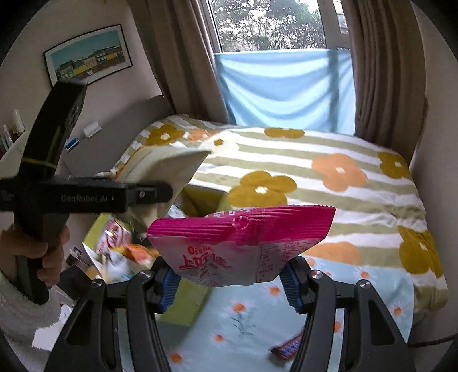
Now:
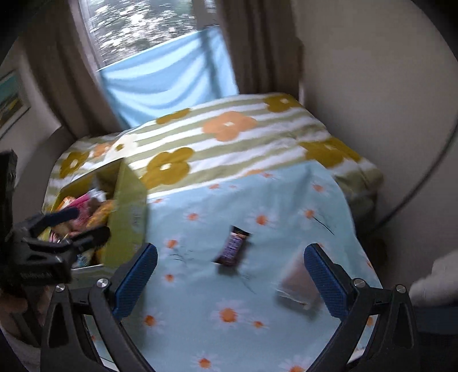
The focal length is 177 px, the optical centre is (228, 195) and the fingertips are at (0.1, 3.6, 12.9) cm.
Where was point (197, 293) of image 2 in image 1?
[237, 365]
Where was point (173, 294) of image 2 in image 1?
[214, 352]
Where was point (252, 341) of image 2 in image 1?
out of view
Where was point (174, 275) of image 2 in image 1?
[224, 338]
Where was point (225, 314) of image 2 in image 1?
out of view
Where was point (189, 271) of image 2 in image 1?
[242, 344]
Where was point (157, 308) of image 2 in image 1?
[191, 353]
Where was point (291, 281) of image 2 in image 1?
out of view
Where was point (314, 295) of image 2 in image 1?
out of view
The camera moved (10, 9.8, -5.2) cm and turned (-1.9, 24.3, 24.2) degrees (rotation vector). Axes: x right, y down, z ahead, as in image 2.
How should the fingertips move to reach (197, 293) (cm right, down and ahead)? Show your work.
In image 1: (237, 365)
Lens distortion: too large to triangulate
Estimated depth: about 27.1 cm
Right of the camera: about -5.4 cm
Down from the camera: about 17.1 cm
Offset = (right, down, depth) - fingertips = (-5.4, 17.1, 27.1) - (0.1, 3.6, 12.9) = (-5.5, 13.5, 14.2) cm
Between the fingers? no
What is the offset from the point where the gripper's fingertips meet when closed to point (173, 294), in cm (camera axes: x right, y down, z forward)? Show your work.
In image 1: (214, 352)
Lens distortion: too large to triangulate
Estimated depth: about 27.3 cm
Right of the camera: about -10.1 cm
Down from the camera: about 18.0 cm
Offset = (right, down, depth) - fingertips = (-10.1, 18.0, 27.3) - (0.1, 3.6, 12.9) = (-10.2, 14.4, 14.4) cm
Between the fingers? no
